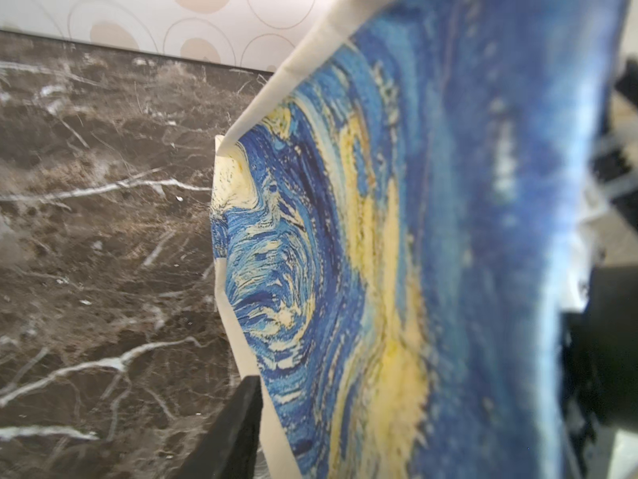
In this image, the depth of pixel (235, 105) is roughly 0.377 metres.
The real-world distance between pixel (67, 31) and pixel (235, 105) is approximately 0.237 metres.
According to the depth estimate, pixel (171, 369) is 0.227 metres from the camera.
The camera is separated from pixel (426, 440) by 0.065 metres.
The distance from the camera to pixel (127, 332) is 0.229 metres.
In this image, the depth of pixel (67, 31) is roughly 0.361 metres.
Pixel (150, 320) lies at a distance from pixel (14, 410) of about 0.095 metres.
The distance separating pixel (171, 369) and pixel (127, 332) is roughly 0.048 metres.
